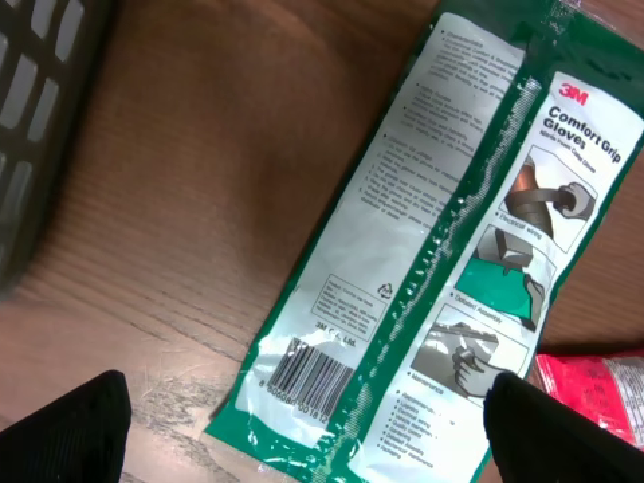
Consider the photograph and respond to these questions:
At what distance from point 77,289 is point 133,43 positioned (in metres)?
0.14

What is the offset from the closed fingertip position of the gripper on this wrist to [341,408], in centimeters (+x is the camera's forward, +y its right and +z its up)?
(13.1, 1.5, -5.3)

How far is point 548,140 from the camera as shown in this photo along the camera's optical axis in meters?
0.23

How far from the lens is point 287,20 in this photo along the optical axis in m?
0.24

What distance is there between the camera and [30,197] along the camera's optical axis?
0.644ft

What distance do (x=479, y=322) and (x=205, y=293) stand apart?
146 mm

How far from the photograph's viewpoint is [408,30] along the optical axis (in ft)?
0.82

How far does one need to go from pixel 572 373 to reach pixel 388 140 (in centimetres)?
16.1

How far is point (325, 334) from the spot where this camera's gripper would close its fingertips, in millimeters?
134

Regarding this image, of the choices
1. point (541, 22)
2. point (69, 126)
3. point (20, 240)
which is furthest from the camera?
point (541, 22)

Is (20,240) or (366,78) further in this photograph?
(366,78)

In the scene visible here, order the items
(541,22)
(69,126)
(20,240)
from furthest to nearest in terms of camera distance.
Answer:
(541,22) → (69,126) → (20,240)

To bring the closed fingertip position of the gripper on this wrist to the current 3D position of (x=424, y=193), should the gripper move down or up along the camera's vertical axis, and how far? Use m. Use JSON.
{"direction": "up", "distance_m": 0.059}

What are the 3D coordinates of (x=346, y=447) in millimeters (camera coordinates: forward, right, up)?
(226, 13, -107)

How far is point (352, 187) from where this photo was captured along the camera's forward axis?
0.771ft

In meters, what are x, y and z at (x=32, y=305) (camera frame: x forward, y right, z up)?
(0.225, -0.155, -0.034)

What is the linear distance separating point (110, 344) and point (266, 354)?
84 mm

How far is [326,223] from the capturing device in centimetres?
23.4

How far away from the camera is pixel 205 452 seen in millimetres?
231

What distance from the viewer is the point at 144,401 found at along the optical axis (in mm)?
229

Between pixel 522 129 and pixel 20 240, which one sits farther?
pixel 522 129

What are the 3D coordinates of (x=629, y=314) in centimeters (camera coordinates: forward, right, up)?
(25.8, 17.9, -4.3)

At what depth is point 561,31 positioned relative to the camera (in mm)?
247

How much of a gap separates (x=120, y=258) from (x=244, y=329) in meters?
0.08

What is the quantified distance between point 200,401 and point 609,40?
0.30 meters

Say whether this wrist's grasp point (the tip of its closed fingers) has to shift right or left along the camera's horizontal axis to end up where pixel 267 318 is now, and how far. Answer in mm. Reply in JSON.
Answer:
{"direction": "left", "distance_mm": 25}

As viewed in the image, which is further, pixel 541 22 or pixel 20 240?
pixel 541 22
